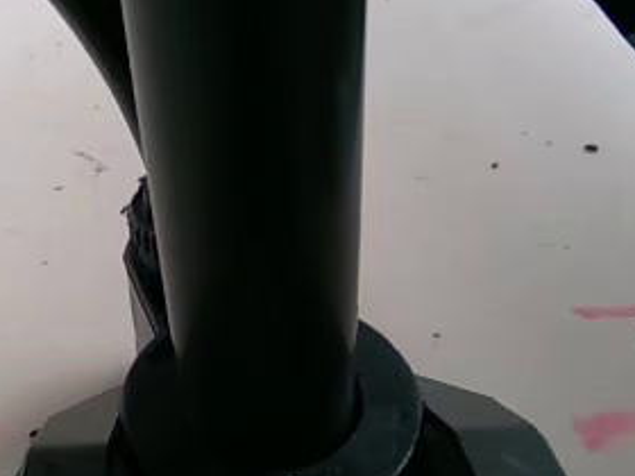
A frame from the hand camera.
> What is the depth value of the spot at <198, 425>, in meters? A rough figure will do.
0.08 meters.
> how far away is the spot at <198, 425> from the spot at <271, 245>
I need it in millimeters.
21 millimeters.
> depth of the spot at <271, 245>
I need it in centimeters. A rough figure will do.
6 centimeters.
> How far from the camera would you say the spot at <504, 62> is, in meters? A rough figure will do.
0.19 meters.
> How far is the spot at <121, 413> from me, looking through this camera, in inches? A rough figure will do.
3 inches.
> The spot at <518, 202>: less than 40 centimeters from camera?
Yes.
